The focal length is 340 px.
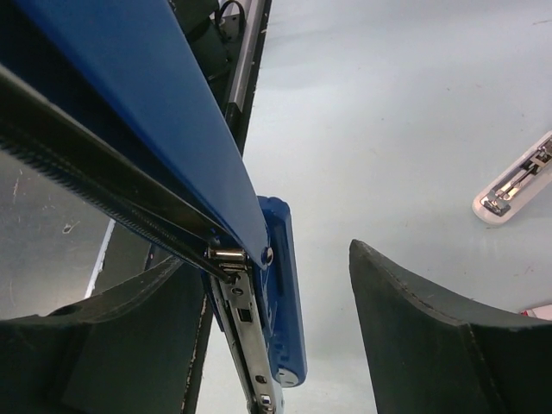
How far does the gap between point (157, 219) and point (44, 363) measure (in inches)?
1.20

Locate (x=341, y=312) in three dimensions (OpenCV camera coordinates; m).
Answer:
(0.051, 0.086, 0.278)

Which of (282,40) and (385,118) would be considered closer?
(385,118)

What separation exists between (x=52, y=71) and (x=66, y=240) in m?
0.419

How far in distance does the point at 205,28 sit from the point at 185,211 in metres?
0.366

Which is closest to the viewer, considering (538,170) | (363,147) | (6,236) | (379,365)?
(379,365)

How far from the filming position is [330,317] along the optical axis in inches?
10.94

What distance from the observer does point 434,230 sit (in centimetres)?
28.5

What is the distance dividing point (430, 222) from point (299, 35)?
300 mm

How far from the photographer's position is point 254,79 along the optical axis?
428mm

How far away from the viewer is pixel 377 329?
4.20 inches

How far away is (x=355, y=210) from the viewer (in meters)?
0.313

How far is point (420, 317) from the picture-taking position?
7.4cm

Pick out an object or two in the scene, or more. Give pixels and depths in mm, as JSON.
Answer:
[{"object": "staples", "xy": [508, 185], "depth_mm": 259}, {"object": "metal magazine", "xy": [246, 336], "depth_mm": 130}]

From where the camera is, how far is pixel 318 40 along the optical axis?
424 millimetres

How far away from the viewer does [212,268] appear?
9.7cm

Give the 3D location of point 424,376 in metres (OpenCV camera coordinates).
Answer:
(0.031, 0.036, 0.072)

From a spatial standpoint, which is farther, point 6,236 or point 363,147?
point 6,236
